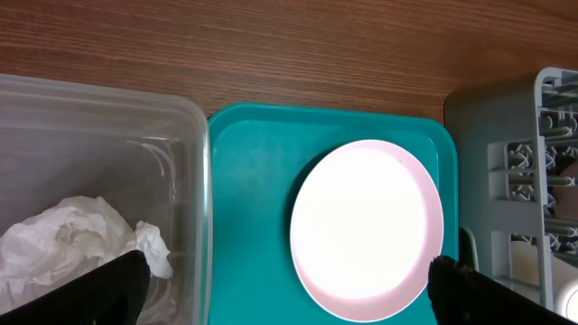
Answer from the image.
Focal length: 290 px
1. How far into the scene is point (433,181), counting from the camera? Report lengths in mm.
327 mm
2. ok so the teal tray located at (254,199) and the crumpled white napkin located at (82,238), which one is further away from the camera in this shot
The teal tray
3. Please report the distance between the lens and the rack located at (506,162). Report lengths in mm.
309 mm
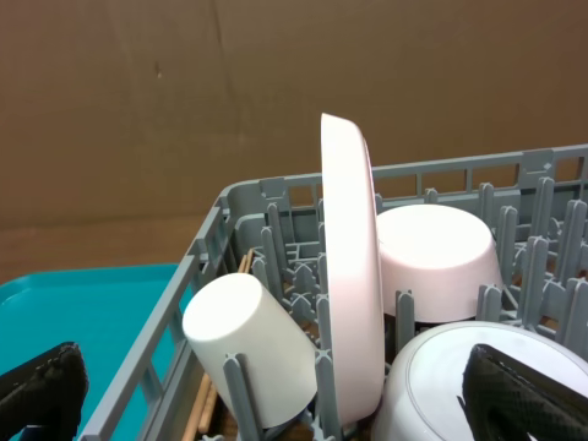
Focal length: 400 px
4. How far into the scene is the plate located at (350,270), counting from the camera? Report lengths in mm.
163 mm
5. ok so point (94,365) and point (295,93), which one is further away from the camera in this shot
Point (295,93)
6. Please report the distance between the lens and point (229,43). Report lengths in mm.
536 mm
